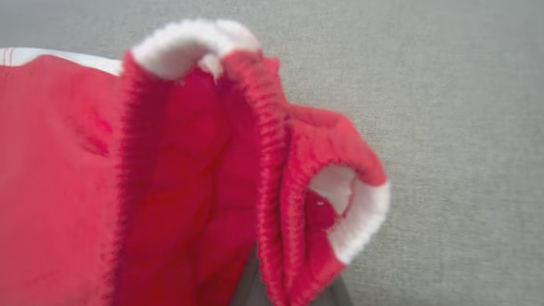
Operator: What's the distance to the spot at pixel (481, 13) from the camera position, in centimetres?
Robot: about 14.1 centimetres
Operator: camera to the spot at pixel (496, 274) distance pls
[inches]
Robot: about 3.5 inches
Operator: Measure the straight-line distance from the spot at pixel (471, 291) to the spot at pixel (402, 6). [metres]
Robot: about 0.167 metres
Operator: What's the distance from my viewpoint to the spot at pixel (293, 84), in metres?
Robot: about 0.150 metres
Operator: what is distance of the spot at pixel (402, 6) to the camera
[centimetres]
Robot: about 15.7 centimetres
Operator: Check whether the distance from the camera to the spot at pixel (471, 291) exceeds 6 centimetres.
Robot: yes
